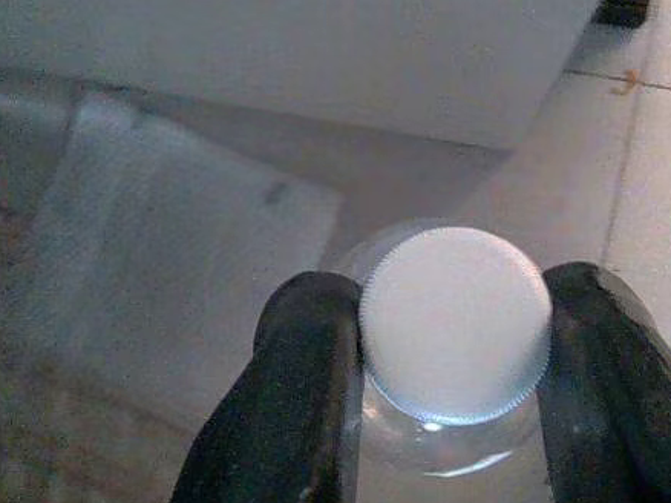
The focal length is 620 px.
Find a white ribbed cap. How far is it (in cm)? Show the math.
Pixel: (455, 302)
Edges: (455, 227), (455, 424)
Size in the image = 424 - 227 = 197 px
Physical size ≈ 2.8 cm
Depth = focal length × physical size / size in the image = 620 × 2.8 / 197 = 8.8 cm
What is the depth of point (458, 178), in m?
0.615
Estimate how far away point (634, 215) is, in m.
0.604
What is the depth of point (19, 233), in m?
0.659
